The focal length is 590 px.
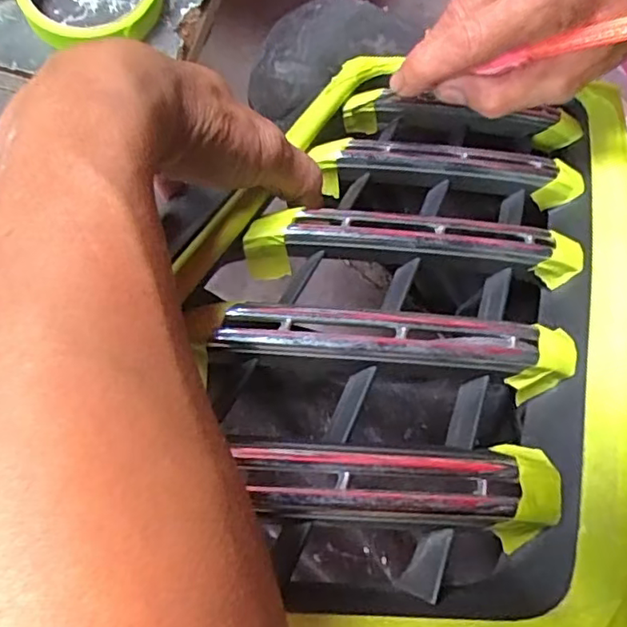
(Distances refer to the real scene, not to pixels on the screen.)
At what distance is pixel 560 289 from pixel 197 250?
159 millimetres

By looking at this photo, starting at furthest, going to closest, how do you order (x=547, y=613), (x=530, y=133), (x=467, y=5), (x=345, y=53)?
(x=345, y=53), (x=530, y=133), (x=467, y=5), (x=547, y=613)

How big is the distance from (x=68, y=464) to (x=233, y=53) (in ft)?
2.849

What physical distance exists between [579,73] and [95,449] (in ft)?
0.894

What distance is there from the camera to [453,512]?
181 mm

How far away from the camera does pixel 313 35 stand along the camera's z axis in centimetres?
37.4

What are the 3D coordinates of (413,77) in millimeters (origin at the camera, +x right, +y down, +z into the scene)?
(47, -112, 281)

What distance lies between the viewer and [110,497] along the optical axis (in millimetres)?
93

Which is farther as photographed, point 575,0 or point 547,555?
point 575,0

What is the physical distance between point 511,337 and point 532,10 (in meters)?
0.137

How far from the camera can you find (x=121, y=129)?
0.157m

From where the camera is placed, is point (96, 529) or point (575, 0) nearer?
point (96, 529)

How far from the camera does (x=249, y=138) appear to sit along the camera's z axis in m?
0.223

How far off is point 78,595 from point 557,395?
0.191m

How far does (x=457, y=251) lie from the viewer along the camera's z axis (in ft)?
0.822

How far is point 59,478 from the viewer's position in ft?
0.300

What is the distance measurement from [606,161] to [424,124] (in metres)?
0.097

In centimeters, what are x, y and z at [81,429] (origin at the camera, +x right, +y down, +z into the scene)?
(-3.9, 1.9, 9.9)

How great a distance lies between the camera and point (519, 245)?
25.6cm

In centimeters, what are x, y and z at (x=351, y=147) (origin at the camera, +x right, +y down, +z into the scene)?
(1.9, -8.2, 29.1)

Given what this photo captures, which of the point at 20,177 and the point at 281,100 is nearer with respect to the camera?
the point at 20,177

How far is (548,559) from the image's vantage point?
18.8 cm

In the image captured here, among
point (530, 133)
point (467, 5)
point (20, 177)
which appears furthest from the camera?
point (530, 133)
